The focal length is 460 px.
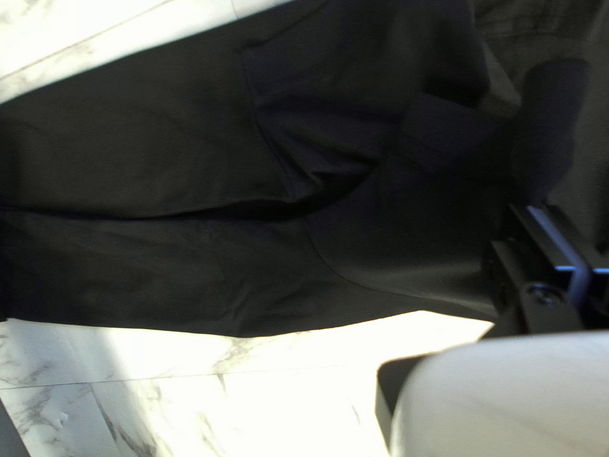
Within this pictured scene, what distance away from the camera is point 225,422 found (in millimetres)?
456

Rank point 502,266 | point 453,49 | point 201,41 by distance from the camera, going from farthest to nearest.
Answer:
point 201,41 → point 453,49 → point 502,266

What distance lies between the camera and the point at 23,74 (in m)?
0.416

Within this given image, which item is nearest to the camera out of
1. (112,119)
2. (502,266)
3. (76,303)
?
(502,266)

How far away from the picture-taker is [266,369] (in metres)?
0.416

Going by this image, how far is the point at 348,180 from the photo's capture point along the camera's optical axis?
315mm

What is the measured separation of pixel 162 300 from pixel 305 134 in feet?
0.713

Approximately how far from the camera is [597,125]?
0.826 feet

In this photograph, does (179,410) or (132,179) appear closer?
(132,179)

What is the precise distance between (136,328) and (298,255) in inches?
7.98

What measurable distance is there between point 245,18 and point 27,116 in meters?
0.228

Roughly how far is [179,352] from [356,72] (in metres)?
0.311

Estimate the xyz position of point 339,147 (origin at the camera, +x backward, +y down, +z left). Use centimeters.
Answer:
(-30.3, -5.3, -2.4)

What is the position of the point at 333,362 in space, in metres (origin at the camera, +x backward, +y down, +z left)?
(-0.385, 0.114, -0.025)

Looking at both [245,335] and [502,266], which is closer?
[502,266]

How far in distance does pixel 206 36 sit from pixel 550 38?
0.736 ft

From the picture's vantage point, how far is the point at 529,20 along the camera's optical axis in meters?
0.239

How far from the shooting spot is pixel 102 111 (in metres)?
0.387

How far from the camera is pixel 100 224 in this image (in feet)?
1.370

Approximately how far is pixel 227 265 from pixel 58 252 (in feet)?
0.597

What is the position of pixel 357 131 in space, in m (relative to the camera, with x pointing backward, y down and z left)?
(-0.295, -0.063, -0.035)

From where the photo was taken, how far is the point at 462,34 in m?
0.249

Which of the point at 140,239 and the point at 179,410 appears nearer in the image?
the point at 140,239
